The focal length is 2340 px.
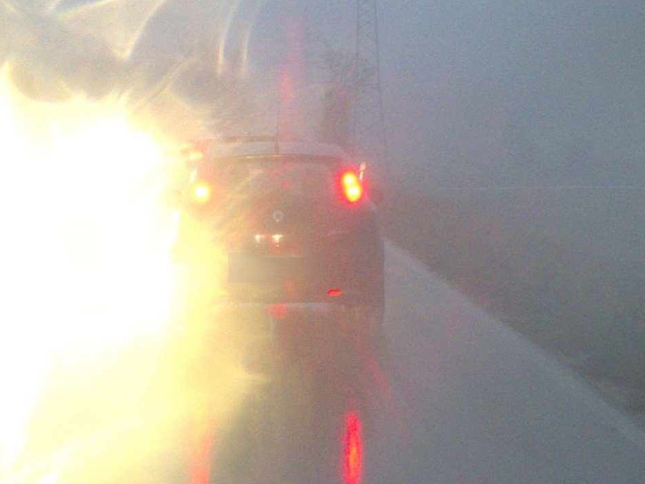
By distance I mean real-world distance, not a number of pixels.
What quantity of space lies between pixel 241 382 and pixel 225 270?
830mm

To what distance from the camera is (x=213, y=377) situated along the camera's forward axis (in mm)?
17150

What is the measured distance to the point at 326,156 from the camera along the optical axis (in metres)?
17.1

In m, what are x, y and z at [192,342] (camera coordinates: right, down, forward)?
(-0.95, 0.73, 17.11)

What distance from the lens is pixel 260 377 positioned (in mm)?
17117

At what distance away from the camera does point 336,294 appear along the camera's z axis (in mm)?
17134

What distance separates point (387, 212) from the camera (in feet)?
56.4

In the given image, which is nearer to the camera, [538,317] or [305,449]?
[305,449]

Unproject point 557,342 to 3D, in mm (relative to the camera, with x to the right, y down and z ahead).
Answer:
(1758, 750, 17592)

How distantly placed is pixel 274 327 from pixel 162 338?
811mm

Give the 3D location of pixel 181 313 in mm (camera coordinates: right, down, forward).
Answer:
(-1030, 519, 17090)

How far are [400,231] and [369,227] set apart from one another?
22cm

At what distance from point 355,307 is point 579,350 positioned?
5.45ft

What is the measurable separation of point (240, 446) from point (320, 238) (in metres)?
1.62

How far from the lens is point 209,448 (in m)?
17.1

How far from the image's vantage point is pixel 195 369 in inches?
673

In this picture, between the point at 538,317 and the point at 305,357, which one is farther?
the point at 538,317

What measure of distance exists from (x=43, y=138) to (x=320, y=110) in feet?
64.7

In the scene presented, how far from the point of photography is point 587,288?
20952 millimetres

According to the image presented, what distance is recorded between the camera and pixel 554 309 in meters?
18.5
